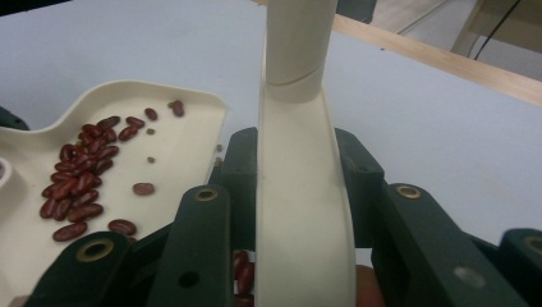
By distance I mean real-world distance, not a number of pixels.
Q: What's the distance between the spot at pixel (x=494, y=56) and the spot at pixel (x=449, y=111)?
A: About 203.4 cm, straight-line.
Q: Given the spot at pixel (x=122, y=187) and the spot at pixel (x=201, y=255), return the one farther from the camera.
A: My answer is the spot at pixel (x=122, y=187).
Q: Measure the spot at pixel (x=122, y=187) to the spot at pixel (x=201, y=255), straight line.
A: Roughly 15.7 cm.
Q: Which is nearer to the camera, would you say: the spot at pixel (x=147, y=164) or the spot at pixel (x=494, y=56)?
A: The spot at pixel (x=147, y=164) is nearer the lens.
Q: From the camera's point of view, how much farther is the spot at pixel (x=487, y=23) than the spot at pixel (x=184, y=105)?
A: Depth difference is 88.5 cm.
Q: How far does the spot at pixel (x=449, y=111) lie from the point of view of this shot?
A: Around 25.0 cm.
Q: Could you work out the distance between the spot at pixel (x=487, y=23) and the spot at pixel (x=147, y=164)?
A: It's about 145.5 cm.
